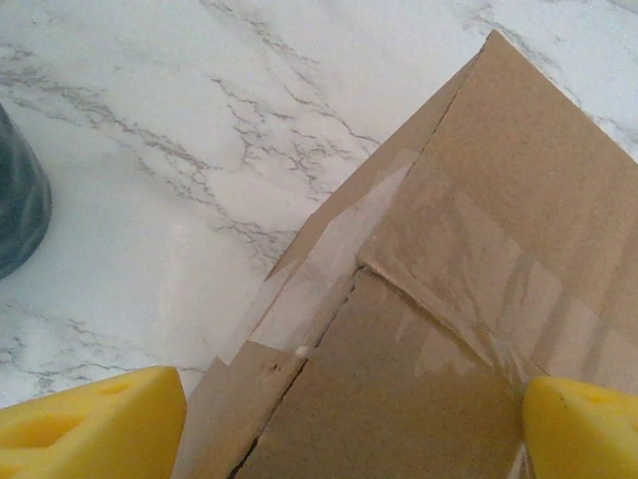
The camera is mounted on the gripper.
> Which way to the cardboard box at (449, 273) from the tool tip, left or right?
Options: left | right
right
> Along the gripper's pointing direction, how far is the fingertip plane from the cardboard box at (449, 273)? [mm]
6 mm
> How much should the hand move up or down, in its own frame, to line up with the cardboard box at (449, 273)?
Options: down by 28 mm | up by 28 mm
up by 28 mm
